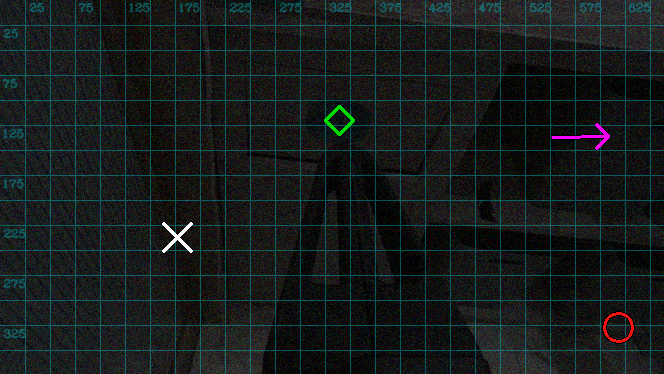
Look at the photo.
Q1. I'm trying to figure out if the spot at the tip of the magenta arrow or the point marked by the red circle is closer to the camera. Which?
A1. the spot at the tip of the magenta arrow

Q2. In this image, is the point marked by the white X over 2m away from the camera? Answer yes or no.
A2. no

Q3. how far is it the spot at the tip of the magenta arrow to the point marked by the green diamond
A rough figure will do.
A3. 0.48m

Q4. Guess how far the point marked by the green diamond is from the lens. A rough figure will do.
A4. 0.68m

